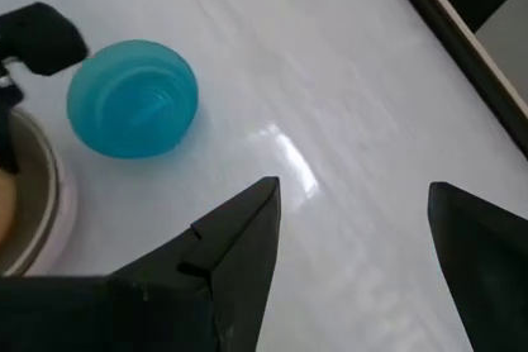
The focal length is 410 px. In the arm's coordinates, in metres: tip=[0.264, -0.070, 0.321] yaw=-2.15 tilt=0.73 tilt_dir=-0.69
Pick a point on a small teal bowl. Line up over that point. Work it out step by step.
Small teal bowl: pixel (134, 96)
Going straight down, the gripper lands at: (298, 259)
Gap right in the picture ≈ -0.173 m
Gap up in the picture ≈ 0.157 m
Picture right, in the arm's axes = (cos(yaw), sin(yaw)) = (cos(-2.15), sin(-2.15)) = (-0.547, -0.837)
Picture up, in the arm's axes = (-sin(yaw), cos(yaw)) = (0.837, -0.547)
Move = gap right × picture right + gap up × picture up = -0.173 × (-0.547, -0.837) + 0.157 × (0.837, -0.547) = (0.226, 0.059) m
Target = tip + move = (0.264, -0.070) + (0.226, 0.059) = (0.490, -0.011) m
Length of the move = √(0.226² + 0.059²) = 0.234 m
Lined up before the move (within 0.02 m)? 0.234 ≥ 0.02, so no
